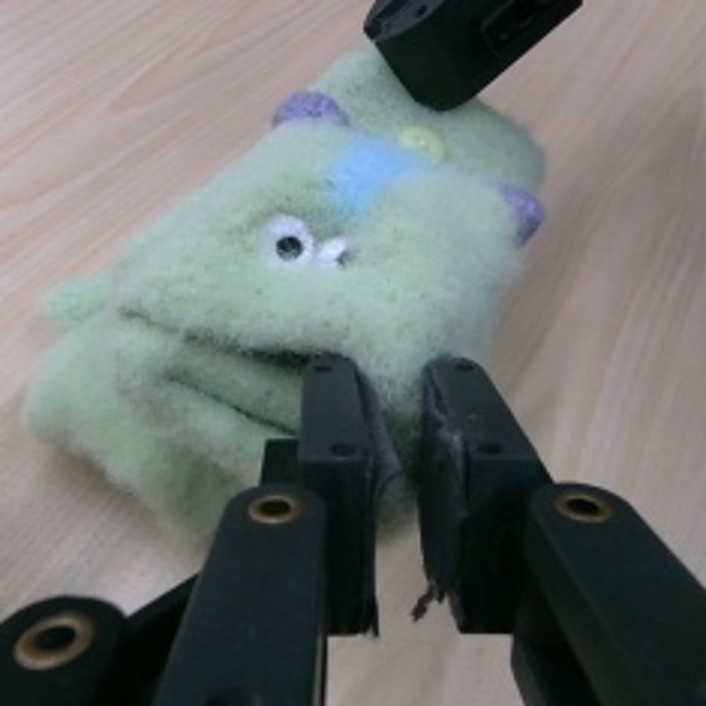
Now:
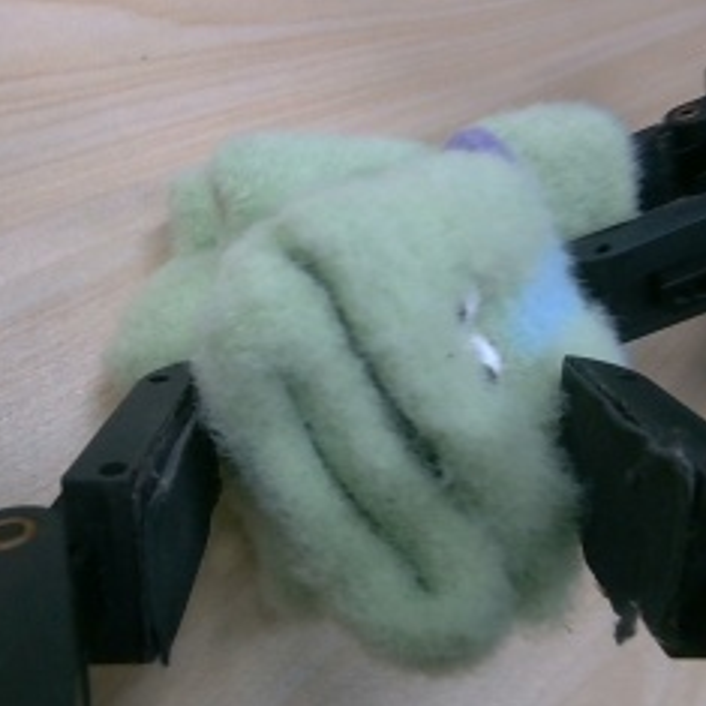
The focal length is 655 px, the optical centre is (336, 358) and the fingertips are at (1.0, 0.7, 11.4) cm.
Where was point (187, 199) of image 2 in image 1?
[57, 307]
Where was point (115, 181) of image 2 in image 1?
[12, 324]
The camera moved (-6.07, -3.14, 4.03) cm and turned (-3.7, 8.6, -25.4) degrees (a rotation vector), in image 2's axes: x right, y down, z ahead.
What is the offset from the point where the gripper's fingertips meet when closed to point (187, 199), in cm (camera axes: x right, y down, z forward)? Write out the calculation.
In image 1: (57, 307)
Lens distortion: small
With the camera's turn undone = (57, 307) rotated by (3.7, -8.6, 25.4) degrees = (-5, 112)
Disparity in x = -5 - 187 = -192 px
Pixels from centre = -5 - 336 = -341 px
Depth = (focal length * move right - pixels from centre * move ahead) / disparity = (655 * (-6.07) - (-341) * 4.03) / (-192) = (-3975.85 - (-1374.23)) / (-192) = -2601.62 / (-192) = 13.6 cm
Right of the camera = (x - centre x) * depth / focal length = (187 - 336) * 13.6 / 655 = -3.1 cm
Down from the camera = (y - centre y) * depth / focal length = (199 - 358) * 13.6 / 655 = -3.3 cm
Offset = (right, down, depth) - fingertips = (-3.1, -3.3, 13.6) - (1.0, 0.7, 11.4) = (-4.1, -4.0, 2.2) cm
If I closed now, would that point be between the fingertips? no
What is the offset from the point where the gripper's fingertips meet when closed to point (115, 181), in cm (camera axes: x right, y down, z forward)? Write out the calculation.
In image 1: (12, 324)
Lens distortion: small
With the camera's turn undone = (12, 324) rotated by (3.7, -8.6, 25.4) degrees = (-61, 105)
Disparity in x = -61 - 115 = -176 px
Pixels from centre = -61 - 336 = -397 px
Depth = (focal length * move right - pixels from centre * move ahead) / disparity = (655 * (-6.07) - (-397) * 4.03) / (-176) = (-3975.85 - (-1599.91)) / (-176) = -2375.94 / (-176) = 13.5 cm
Right of the camera = (x - centre x) * depth / focal length = (115 - 336) * 13.5 / 655 = -4.6 cm
Down from the camera = (y - centre y) * depth / focal length = (181 - 358) * 13.5 / 655 = -3.6 cm
Offset = (right, down, depth) - fingertips = (-4.6, -3.6, 13.5) - (1.0, 0.7, 11.4) = (-5.6, -4.3, 2.1) cm
If I closed now, would that point be between the fingertips? no
